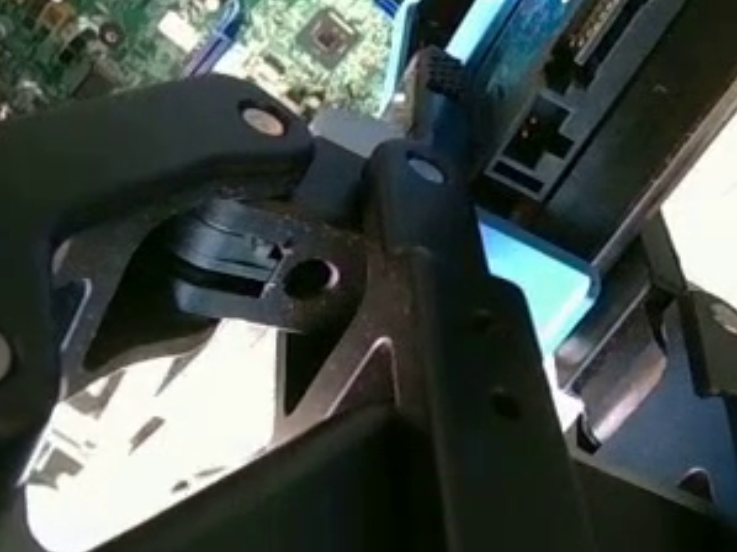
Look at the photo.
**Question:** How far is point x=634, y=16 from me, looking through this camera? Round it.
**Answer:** Around 12 centimetres

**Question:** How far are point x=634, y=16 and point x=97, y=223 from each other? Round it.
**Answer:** Around 7 centimetres

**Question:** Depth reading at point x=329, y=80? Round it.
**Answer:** Around 44 centimetres

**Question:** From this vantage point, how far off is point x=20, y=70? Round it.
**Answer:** Around 46 centimetres

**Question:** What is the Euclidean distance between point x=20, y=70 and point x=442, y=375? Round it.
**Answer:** Around 43 centimetres

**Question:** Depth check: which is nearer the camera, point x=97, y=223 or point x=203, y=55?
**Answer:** Point x=97, y=223

